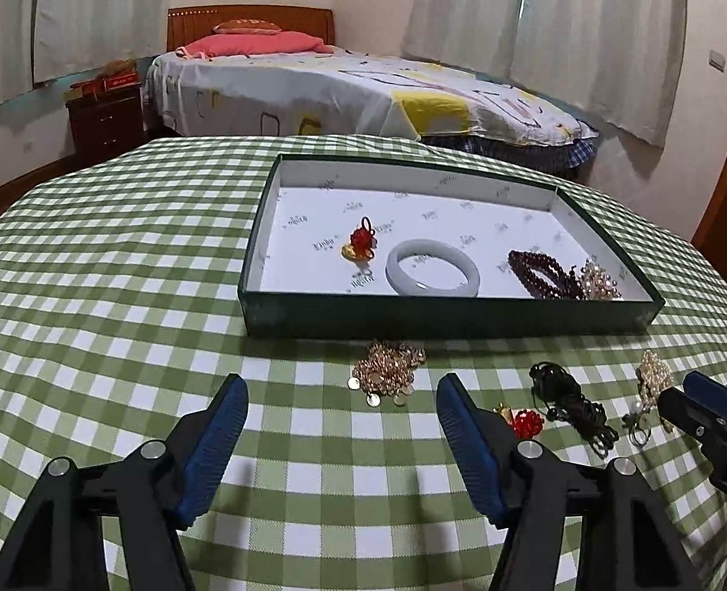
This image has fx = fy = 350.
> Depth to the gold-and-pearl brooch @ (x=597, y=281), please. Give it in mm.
259 millimetres
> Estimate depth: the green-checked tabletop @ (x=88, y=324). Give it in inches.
7 inches
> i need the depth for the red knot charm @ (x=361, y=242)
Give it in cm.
25 centimetres
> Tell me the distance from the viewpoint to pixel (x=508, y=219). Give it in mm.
346 millimetres
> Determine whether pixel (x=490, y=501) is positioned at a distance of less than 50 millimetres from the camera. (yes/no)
no
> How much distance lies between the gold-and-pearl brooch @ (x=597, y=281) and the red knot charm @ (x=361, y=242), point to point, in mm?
211 millimetres
